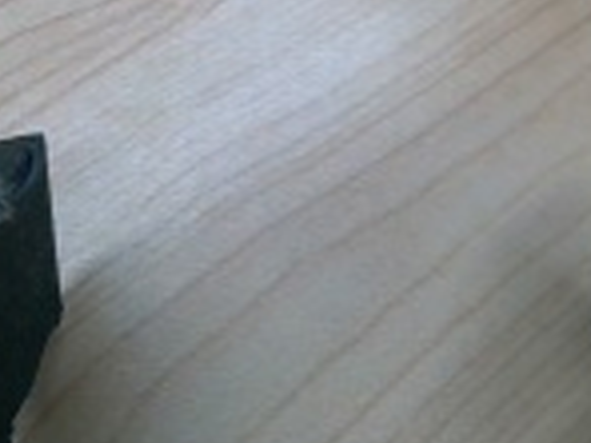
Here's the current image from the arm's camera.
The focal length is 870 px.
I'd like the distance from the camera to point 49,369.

Looking through the camera, point 49,369 is about 9.9 centimeters away.

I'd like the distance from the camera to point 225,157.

Looking through the camera, point 225,157 is about 11.2 centimeters away.

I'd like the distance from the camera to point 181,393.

Looking through the camera, point 181,393 is about 9.9 centimeters away.

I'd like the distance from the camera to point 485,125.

Looking through the camera, point 485,125 is about 11.5 centimeters away.

